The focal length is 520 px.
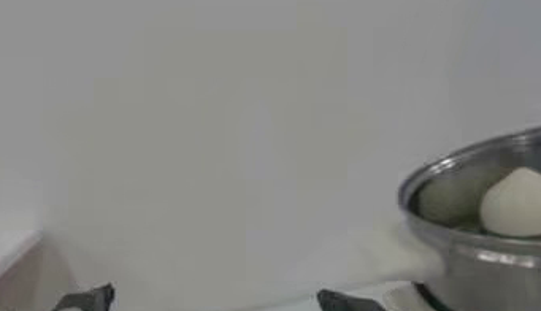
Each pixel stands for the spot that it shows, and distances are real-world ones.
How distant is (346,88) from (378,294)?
291mm

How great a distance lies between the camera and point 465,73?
729 millimetres

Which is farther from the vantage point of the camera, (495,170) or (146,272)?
(146,272)

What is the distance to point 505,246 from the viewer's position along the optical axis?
342 millimetres

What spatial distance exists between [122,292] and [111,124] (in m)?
0.26

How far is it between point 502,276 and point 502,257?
14mm

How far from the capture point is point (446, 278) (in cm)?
39.2

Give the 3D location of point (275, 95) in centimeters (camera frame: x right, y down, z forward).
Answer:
(0.4, -8.3, 73.9)

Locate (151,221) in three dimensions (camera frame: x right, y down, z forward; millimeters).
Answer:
(-181, 99, 772)

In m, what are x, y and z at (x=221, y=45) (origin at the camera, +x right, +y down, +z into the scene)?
(-0.070, -0.153, 0.727)

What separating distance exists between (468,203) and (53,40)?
582 millimetres

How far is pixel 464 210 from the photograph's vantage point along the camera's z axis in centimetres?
54.7

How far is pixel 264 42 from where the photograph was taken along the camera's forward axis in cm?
72.6

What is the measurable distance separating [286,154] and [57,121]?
342 millimetres

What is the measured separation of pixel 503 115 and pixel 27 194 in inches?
27.14

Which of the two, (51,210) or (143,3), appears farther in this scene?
(51,210)

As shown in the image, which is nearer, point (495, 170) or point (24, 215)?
point (495, 170)

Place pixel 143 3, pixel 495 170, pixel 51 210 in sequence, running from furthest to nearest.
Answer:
1. pixel 51 210
2. pixel 143 3
3. pixel 495 170

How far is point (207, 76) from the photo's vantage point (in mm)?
735

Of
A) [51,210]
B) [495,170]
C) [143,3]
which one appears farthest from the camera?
[51,210]

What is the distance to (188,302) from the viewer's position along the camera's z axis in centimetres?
79.1

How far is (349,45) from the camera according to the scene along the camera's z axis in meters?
0.72

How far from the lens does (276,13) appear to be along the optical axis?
719mm
